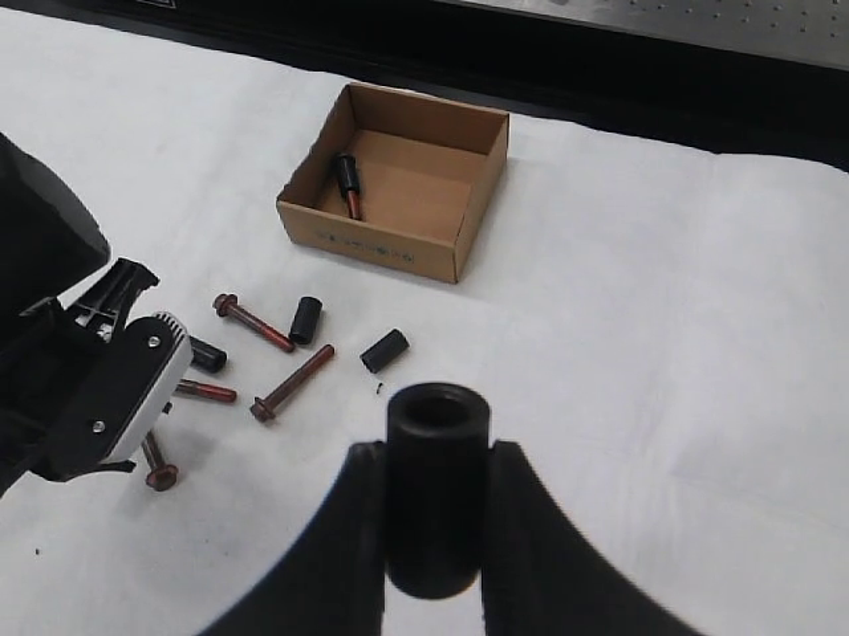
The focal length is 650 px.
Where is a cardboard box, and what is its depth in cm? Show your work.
Location: (431, 155)
Opposite edges: (309, 154), (488, 200)
Size in pixels = √((488 - 309)² + (200 - 154)²) = 185 px
True size ≈ 15.3 cm
Distance from the camera = focal length × true size / size in pixels = 650 × 15.3 / 185 = 53.8 cm
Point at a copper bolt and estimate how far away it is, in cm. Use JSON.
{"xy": [210, 390], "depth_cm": 46.4}
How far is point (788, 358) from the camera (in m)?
0.462
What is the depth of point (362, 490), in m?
0.097
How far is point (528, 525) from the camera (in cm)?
8.6
